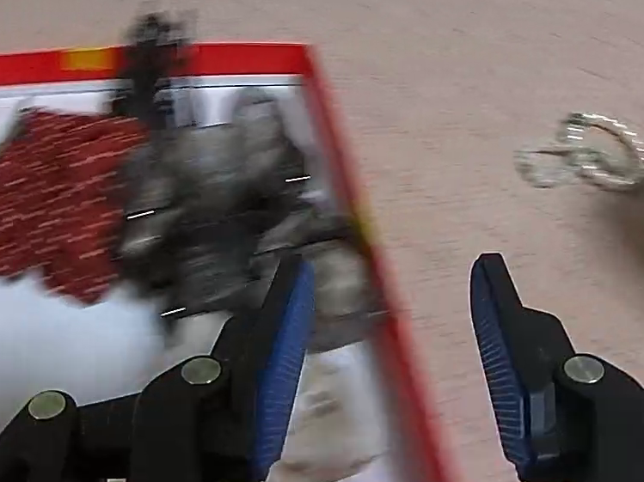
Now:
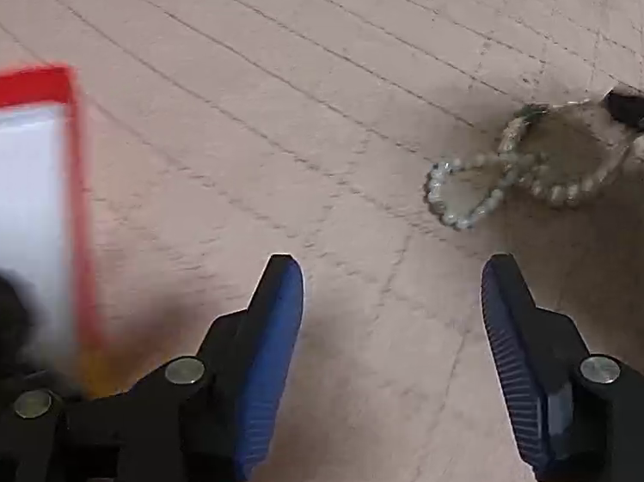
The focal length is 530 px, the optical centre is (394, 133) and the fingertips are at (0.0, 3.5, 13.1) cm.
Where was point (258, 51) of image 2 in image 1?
[424, 62]
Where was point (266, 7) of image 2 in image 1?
[421, 35]
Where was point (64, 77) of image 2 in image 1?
[306, 52]
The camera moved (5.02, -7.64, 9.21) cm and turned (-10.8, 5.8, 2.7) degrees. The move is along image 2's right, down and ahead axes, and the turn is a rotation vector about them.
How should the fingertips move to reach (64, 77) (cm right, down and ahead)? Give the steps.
Match in image 1: (306, 52)
Lens distortion: too large to triangulate
Depth ≈ 20.0 cm
Right of the camera ≈ -14.6 cm
Down from the camera ≈ -2.5 cm
From the fingertips = (right, down, depth) − fingertips = (-14.6, -2.5, 20.0) − (0.0, 3.5, 13.1) = (-14.6, -6.0, 6.9) cm
Between the fingers? no
